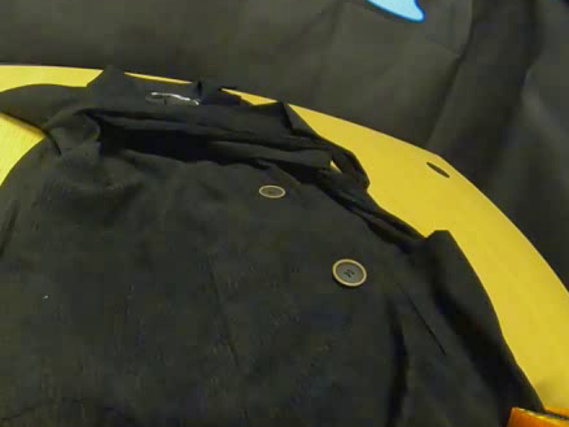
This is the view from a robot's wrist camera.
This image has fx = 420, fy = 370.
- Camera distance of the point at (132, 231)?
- Its depth is about 21.0 centimeters.
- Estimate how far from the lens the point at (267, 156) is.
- 34.8 centimeters.
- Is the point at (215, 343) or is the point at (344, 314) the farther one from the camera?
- The point at (344, 314) is more distant.
